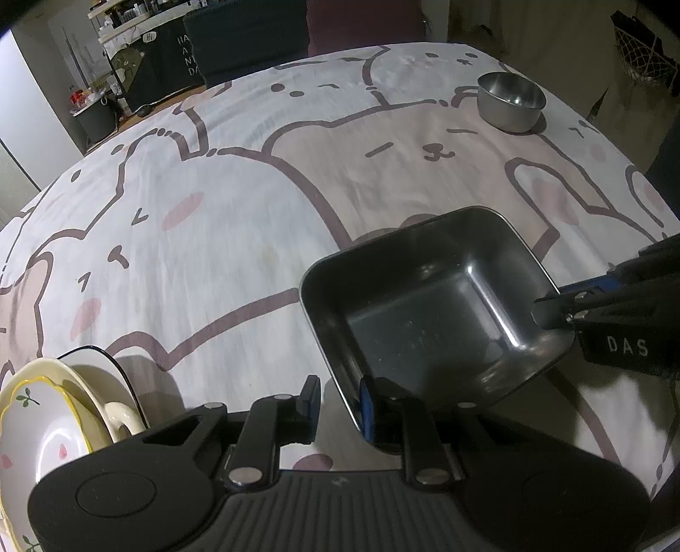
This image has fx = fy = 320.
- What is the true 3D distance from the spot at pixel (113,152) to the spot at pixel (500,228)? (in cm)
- Roughly 50.1 cm in a straight line.
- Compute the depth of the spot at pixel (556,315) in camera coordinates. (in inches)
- About 5.6 in.
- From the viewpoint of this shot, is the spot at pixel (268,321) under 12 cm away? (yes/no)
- no
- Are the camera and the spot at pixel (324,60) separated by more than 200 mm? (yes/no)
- yes
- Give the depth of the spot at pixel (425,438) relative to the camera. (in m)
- It's about 0.076 m away.
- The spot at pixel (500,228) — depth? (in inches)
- 6.4 in.
